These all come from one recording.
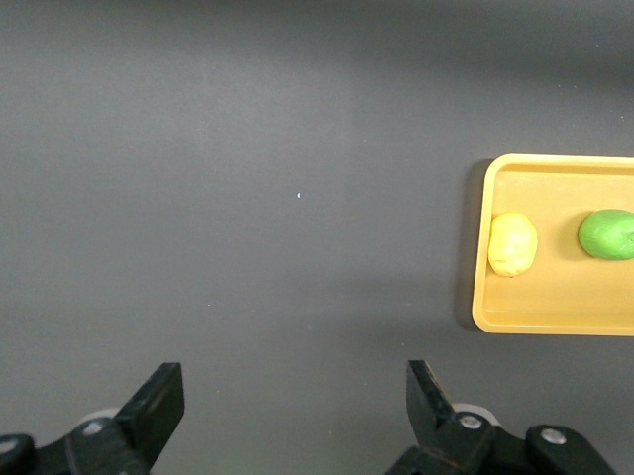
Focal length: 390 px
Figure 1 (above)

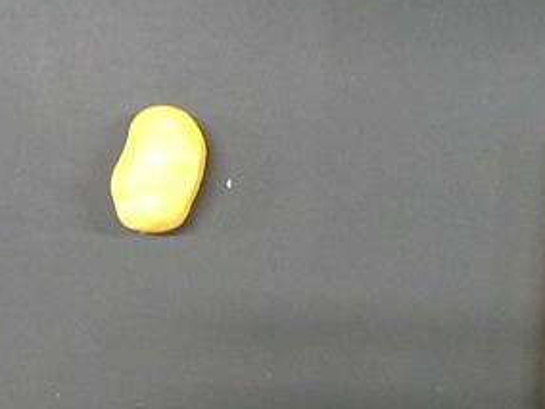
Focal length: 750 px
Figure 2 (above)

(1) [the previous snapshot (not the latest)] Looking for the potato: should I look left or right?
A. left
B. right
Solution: B
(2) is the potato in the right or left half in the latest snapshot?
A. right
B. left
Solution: B
